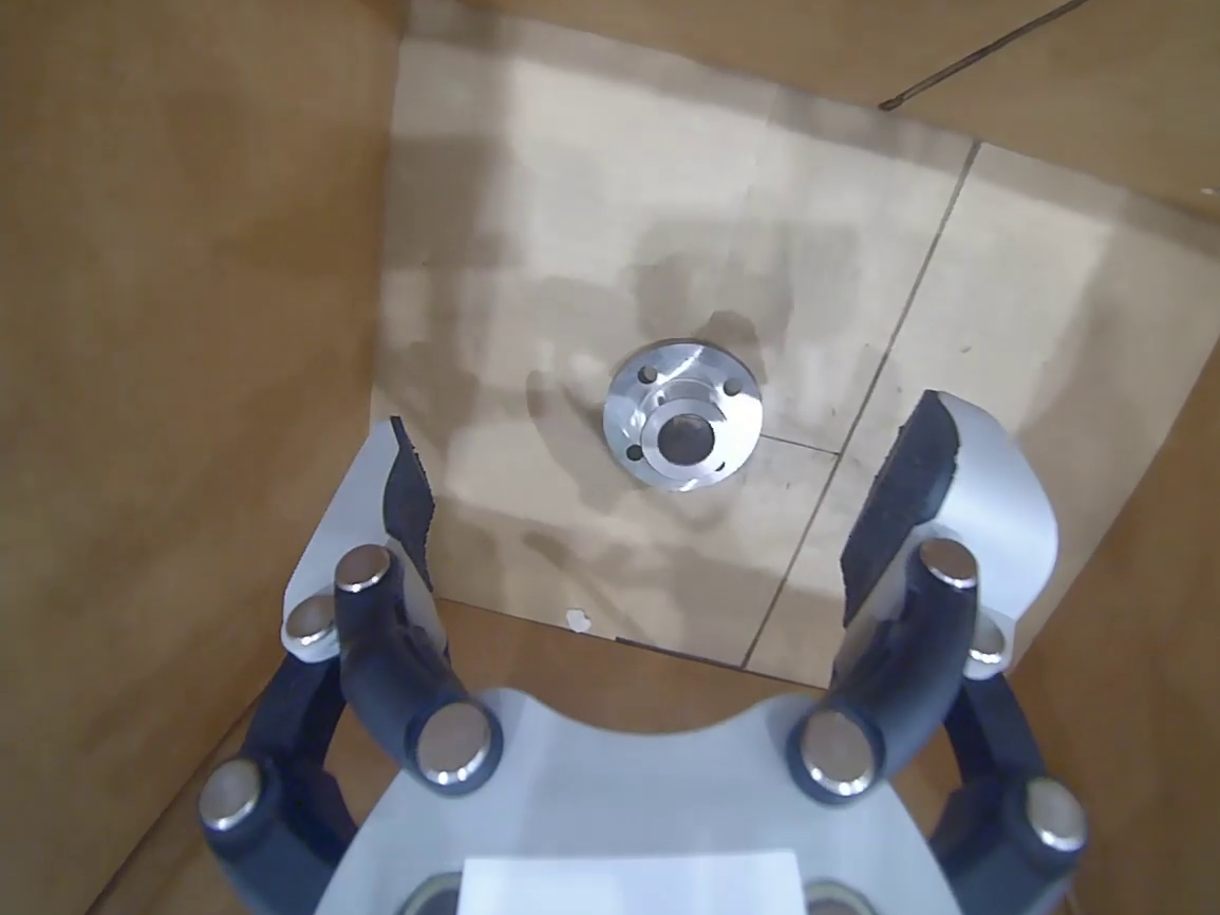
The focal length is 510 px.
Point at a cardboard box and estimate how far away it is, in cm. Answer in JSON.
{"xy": [192, 176], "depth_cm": 9.3}
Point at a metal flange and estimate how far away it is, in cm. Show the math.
Position in the image: (683, 433)
Opposite edges: (603, 415), (762, 415)
Size in the image = 762 − 603 = 159 px
Physical size ≈ 5.6 cm
Depth = focal length × physical size ÷ size in the image = 510 × 5.6 ÷ 159 = 18.0 cm
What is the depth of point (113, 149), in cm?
7.6
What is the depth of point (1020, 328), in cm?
16.8
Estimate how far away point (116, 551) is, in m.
0.095
